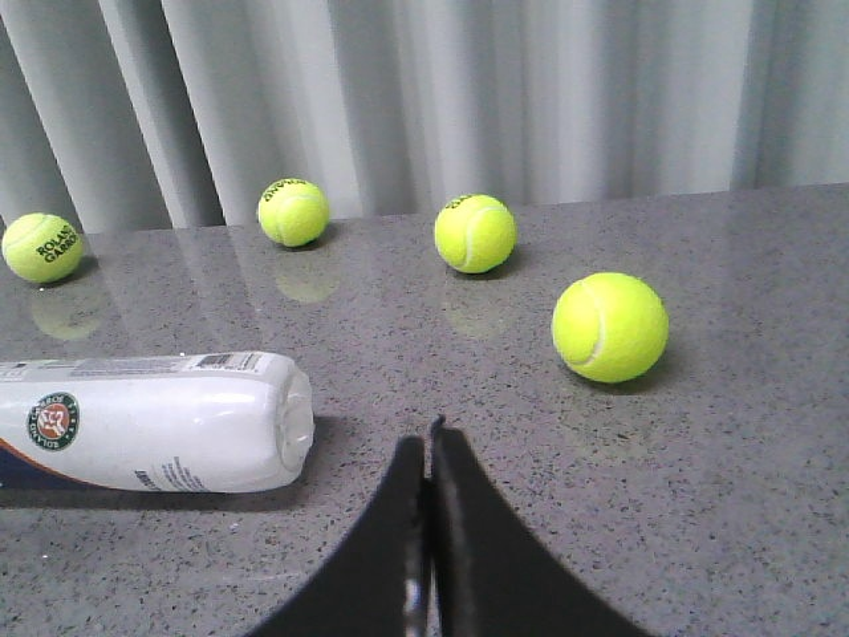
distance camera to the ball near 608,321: 36.7 cm
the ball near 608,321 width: 6.5 cm
